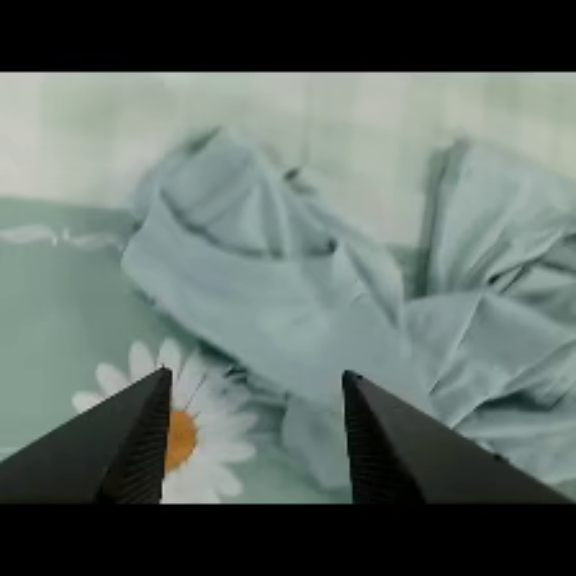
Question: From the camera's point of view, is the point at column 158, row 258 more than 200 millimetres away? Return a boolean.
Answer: True

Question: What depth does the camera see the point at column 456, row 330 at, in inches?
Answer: ~18.2 inches

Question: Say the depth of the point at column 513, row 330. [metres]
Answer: ~0.491 metres

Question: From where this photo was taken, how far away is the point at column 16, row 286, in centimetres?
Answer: ~31.0 centimetres

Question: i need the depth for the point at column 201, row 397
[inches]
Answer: ~14.3 inches

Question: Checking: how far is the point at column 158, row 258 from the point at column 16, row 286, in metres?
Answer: ~0.076 metres

